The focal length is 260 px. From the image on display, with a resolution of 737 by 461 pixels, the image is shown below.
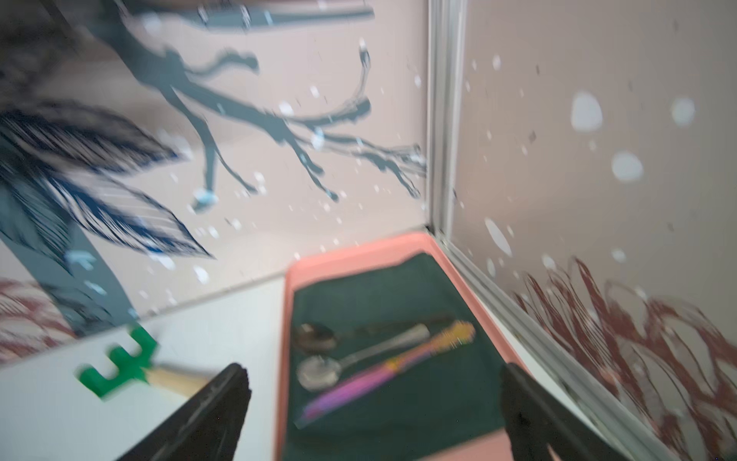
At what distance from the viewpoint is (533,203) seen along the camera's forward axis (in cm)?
34.9

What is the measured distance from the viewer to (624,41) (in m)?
0.224

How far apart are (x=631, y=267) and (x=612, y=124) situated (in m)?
0.134

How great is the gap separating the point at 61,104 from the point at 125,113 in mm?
64

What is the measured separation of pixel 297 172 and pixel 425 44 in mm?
294

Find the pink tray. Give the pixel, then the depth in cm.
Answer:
(285, 319), 35.9 cm

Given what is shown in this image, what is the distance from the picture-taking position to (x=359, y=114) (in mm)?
451

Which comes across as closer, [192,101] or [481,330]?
[481,330]

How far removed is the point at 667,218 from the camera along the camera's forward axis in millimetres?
224

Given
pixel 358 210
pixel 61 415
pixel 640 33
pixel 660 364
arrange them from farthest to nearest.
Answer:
pixel 358 210
pixel 61 415
pixel 660 364
pixel 640 33

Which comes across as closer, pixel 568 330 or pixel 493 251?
pixel 568 330

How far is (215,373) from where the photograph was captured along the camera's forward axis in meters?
0.315

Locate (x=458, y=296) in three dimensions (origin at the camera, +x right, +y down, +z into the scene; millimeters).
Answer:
(130, 89, 368)

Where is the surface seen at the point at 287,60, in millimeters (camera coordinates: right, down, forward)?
(-119, -233, 382)

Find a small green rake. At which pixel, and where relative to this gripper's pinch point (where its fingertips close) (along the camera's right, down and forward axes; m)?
(122, 365), offset (-0.302, 0.105, 0.222)

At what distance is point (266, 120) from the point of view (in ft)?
1.351

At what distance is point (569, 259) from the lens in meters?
0.320

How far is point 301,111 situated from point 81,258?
1.354ft

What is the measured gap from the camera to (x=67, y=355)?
351 mm
